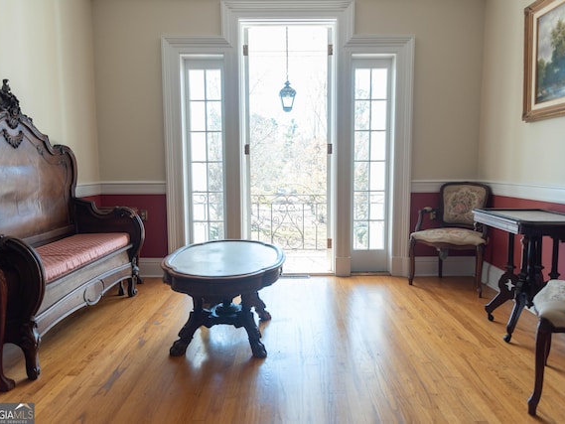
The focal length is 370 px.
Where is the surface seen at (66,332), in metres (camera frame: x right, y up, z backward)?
(-1.46, -0.81, -2.53)

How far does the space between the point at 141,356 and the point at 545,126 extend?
3180 mm

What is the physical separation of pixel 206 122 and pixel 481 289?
2.98 metres

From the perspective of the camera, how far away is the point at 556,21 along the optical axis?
2549 mm

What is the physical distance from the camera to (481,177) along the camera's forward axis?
3.64 m

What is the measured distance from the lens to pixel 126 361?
2.13 meters

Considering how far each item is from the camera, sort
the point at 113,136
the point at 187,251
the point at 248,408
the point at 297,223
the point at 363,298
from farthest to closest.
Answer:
the point at 297,223
the point at 113,136
the point at 363,298
the point at 187,251
the point at 248,408

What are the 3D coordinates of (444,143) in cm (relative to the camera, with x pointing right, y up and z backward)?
(161, 68, -366)

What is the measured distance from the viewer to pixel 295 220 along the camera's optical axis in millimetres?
4799

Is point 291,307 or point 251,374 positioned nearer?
point 251,374

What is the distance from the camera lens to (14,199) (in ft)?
8.31

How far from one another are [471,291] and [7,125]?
3808 millimetres

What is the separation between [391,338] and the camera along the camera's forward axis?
2380 mm

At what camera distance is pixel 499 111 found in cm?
331

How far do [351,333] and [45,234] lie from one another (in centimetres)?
234

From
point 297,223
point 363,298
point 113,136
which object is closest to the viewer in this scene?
point 363,298

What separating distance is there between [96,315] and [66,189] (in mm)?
1095

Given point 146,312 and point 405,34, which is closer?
point 146,312

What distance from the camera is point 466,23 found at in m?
3.54

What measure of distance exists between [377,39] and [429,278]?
2381mm

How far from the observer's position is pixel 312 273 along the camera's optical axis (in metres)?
3.82

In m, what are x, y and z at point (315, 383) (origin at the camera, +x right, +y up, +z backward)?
(0.17, -0.88, -1.89)

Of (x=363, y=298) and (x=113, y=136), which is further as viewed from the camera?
(x=113, y=136)
